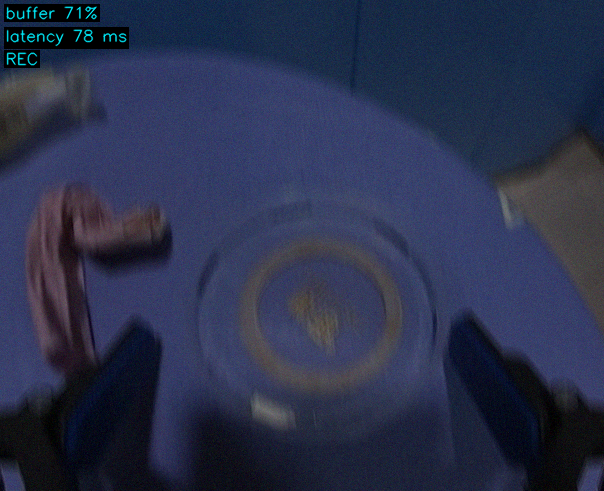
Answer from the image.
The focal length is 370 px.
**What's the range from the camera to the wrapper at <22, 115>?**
roughly 14.5 cm

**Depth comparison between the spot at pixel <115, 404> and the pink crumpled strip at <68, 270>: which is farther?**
the pink crumpled strip at <68, 270>

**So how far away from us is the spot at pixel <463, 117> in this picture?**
roughly 60.6 cm

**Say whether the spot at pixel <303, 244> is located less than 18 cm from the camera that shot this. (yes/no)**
yes

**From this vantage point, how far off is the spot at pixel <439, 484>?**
roughly 9.4 cm

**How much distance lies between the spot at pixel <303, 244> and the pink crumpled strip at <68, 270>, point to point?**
roughly 9.1 cm

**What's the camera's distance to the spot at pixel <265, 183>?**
roughly 15.2 cm

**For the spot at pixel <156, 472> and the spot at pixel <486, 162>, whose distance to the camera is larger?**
the spot at pixel <486, 162>

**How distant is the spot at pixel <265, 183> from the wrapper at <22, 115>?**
roughly 14.2 cm

